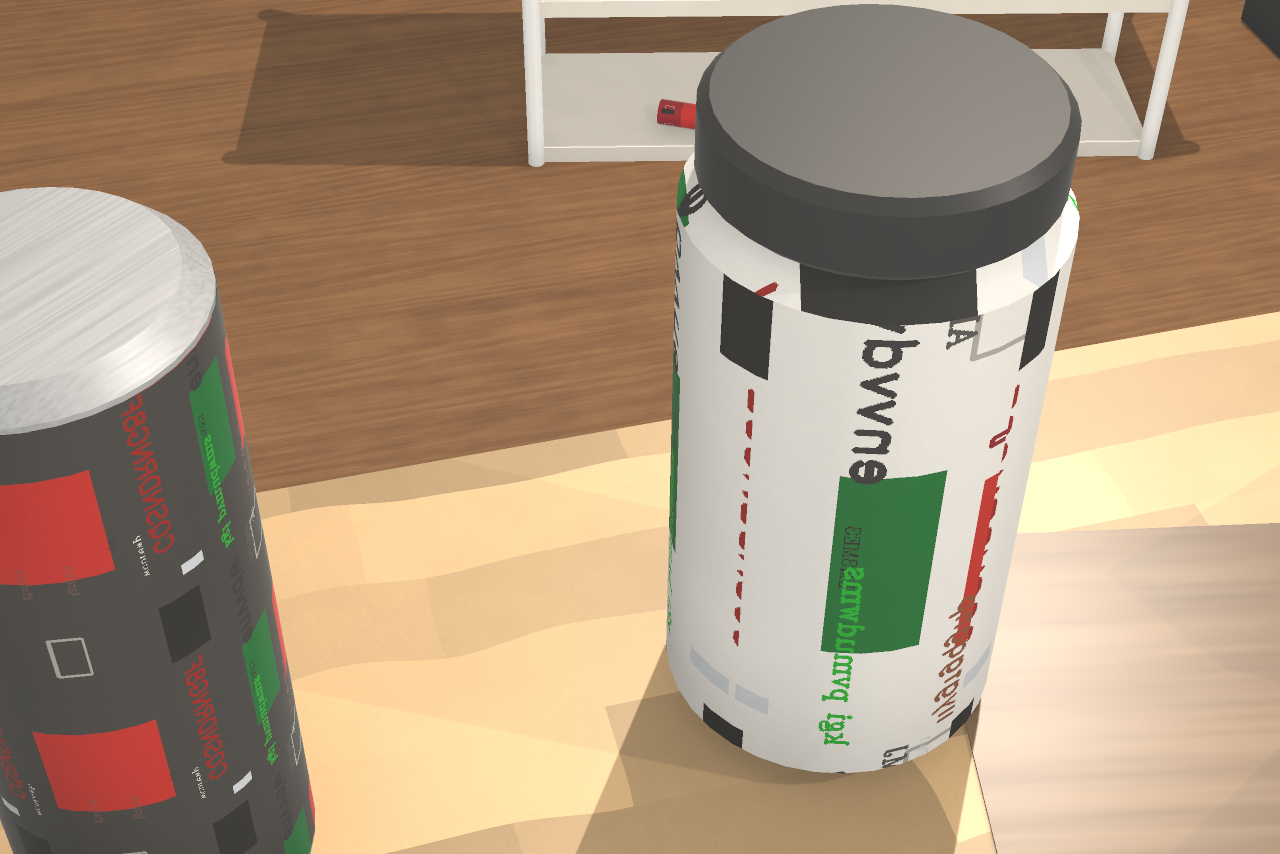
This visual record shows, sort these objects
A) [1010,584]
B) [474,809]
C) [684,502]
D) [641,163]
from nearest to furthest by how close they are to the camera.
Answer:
[684,502] < [474,809] < [1010,584] < [641,163]

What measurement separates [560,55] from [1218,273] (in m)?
0.734

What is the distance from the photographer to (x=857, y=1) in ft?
5.798

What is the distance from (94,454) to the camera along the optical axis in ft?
0.803

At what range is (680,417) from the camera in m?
0.321

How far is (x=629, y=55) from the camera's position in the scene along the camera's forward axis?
2004mm

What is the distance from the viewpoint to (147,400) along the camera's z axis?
246 mm

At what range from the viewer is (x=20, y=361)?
0.241 meters

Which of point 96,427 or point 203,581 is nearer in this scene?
point 96,427

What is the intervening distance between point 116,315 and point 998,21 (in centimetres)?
196.2

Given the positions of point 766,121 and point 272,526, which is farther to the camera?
point 272,526

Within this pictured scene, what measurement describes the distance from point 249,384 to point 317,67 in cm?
53.1

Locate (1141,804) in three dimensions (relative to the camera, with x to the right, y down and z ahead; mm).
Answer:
(96, 72, 352)

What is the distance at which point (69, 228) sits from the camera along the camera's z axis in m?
0.263

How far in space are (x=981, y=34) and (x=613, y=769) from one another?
156mm

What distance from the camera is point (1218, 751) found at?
362mm

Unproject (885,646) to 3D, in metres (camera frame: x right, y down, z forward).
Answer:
(0.044, 0.039, 0.326)

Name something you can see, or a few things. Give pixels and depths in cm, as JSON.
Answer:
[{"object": "jar", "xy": [859, 373], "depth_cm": 28.3}]
